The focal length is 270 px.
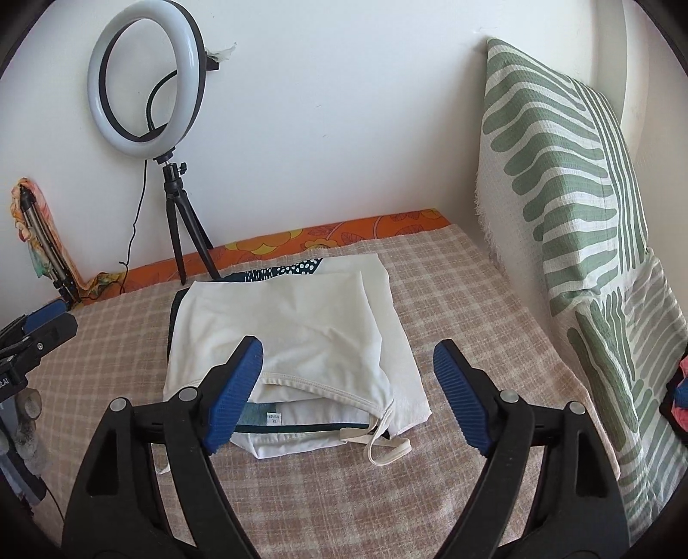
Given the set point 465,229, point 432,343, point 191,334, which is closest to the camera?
point 191,334

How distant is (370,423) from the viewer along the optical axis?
0.710 ft

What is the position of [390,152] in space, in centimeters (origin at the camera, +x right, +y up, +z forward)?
(8.4, 22.0, 45.4)

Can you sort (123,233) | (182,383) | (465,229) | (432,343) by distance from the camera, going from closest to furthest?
(182,383) < (432,343) < (123,233) < (465,229)

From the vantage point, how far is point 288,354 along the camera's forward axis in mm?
238

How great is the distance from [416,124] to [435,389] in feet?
1.429

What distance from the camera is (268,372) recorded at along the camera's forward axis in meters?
0.228

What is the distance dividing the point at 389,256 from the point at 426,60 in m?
0.364

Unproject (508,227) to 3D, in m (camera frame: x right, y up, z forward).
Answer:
(0.294, 0.079, 0.411)

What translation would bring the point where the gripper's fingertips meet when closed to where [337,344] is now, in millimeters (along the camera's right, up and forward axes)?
(-9, -34, 118)

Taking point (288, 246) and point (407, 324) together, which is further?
point (288, 246)

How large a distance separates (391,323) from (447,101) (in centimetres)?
42.0

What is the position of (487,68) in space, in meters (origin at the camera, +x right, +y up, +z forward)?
(0.266, 0.380, 0.333)

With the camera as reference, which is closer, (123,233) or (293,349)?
(293,349)

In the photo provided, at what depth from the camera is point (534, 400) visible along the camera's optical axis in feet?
0.770

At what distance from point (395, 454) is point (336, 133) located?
461 millimetres

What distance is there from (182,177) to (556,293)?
0.648m

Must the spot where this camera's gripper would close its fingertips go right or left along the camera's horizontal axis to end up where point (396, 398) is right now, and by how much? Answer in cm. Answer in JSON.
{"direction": "right", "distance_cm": 4.8}

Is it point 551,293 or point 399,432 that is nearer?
point 399,432

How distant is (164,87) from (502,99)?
1.844ft

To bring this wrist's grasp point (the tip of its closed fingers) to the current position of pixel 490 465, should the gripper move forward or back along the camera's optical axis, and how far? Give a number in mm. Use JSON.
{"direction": "back", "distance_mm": 86}

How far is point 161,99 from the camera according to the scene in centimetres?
27.2

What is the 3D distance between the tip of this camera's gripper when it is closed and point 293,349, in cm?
13.1

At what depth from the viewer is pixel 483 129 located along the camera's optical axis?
39.1cm

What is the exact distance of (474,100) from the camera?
0.404 meters

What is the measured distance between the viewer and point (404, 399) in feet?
0.757

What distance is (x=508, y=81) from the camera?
31.1 cm
